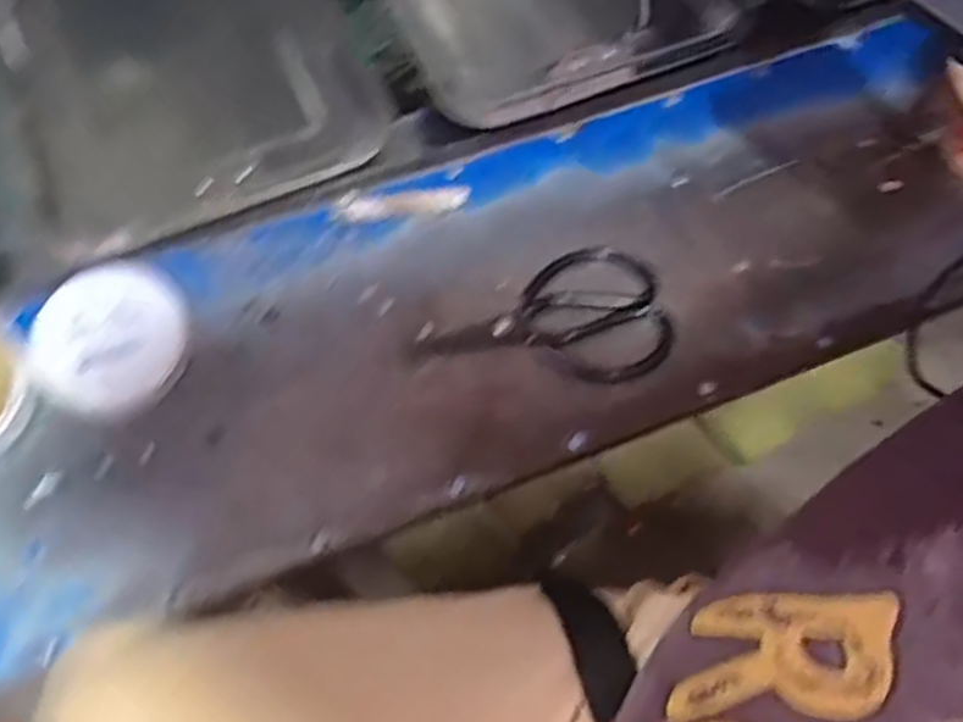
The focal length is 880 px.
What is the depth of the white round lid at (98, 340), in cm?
60.8
